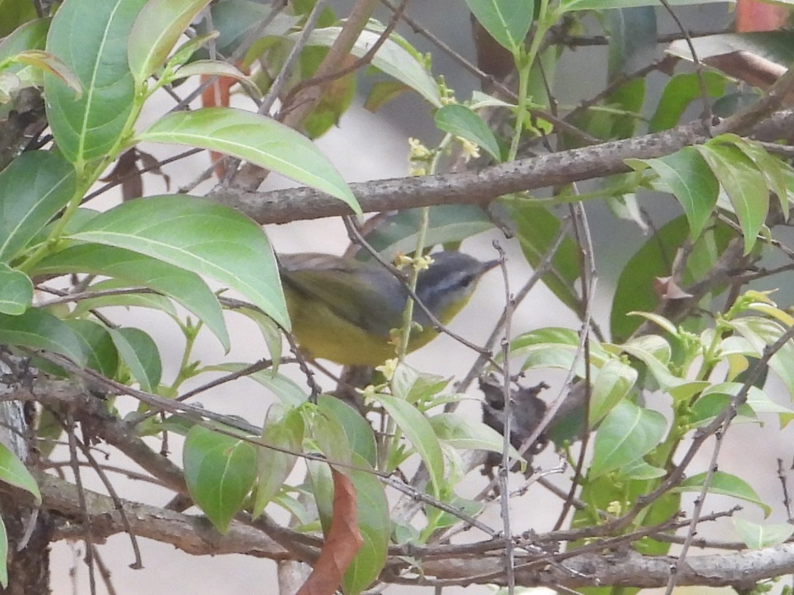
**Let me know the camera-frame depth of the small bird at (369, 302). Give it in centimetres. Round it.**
49 centimeters

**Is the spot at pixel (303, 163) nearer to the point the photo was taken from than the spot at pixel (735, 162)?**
yes

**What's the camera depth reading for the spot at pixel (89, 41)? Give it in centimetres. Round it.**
28 centimeters

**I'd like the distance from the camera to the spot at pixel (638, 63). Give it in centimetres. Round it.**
41 centimeters

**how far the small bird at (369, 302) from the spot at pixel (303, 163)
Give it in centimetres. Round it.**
22 centimeters

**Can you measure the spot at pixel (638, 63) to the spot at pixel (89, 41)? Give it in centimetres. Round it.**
19 centimeters

